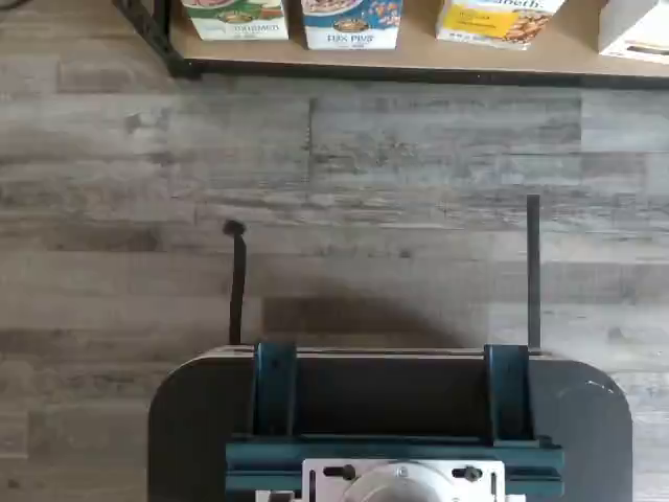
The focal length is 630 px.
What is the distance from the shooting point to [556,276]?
3.192 feet

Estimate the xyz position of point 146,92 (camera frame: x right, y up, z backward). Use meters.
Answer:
(-0.309, 0.267, -0.997)

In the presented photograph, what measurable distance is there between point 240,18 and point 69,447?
2.279 feet

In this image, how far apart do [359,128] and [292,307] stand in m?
0.300

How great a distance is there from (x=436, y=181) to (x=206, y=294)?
40.1 cm

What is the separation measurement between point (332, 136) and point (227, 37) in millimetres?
212

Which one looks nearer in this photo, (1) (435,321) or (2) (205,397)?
(2) (205,397)

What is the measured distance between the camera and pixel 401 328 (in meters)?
0.979

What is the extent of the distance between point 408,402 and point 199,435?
223 mm

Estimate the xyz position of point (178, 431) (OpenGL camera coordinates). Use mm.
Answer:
(-174, -178, -667)

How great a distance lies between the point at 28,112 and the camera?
3.284 feet

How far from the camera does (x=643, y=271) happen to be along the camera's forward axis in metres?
0.970

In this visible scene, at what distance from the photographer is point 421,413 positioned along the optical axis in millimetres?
657

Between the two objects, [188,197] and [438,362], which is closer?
[438,362]

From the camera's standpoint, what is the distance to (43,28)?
1003mm

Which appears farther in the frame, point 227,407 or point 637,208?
point 637,208

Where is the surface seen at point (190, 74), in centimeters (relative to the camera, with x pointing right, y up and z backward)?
(-23.4, 28.7, -96.9)

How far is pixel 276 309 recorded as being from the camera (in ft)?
3.237

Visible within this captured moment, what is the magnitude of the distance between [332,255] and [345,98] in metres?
0.246

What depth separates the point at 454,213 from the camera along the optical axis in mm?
979

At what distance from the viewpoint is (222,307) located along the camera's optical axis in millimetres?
990
